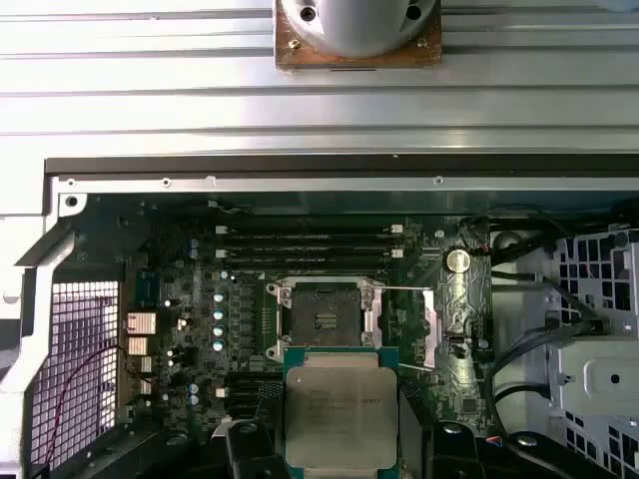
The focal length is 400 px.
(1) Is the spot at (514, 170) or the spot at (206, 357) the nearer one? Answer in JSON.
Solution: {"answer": "spot at (514, 170)"}
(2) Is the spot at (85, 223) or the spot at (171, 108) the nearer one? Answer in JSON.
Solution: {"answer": "spot at (85, 223)"}
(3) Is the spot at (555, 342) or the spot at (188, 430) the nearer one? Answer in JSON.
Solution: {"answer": "spot at (555, 342)"}
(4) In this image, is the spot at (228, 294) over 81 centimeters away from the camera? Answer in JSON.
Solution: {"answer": false}
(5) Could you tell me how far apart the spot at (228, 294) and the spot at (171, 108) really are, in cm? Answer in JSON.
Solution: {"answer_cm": 19.0}
